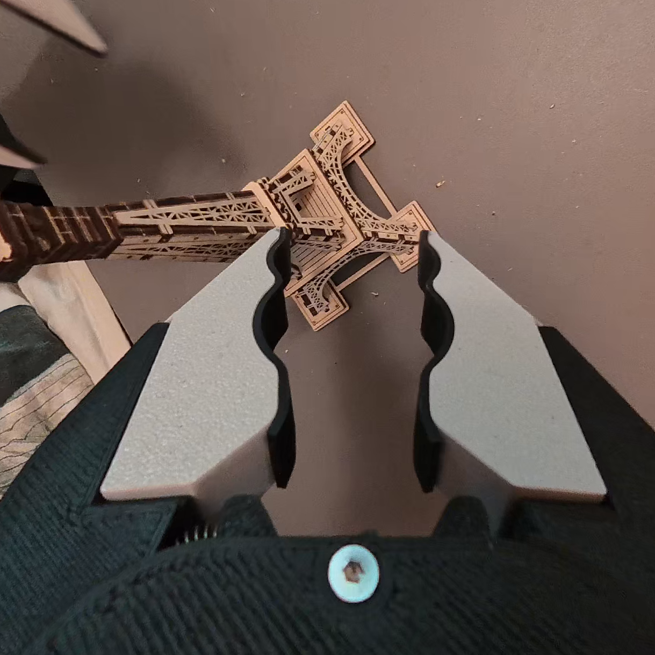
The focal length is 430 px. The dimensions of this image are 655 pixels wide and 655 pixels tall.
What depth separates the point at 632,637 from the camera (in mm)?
48

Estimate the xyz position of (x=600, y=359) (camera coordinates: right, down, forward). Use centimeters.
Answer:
(11.7, 1.2, 17.9)

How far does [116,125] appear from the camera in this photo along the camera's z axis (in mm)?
265

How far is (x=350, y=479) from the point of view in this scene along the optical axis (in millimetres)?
254

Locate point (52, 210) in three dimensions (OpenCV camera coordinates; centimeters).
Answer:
(-6.0, -2.7, 9.7)

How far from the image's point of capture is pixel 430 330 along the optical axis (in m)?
0.109

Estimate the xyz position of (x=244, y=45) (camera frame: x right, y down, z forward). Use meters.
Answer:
(-0.043, -0.150, 0.213)

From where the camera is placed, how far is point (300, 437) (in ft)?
0.860

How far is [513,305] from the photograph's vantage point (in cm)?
9.5

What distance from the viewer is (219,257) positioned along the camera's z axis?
5.81 inches

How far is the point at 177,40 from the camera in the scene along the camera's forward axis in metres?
0.230

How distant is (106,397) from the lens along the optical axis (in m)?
0.080
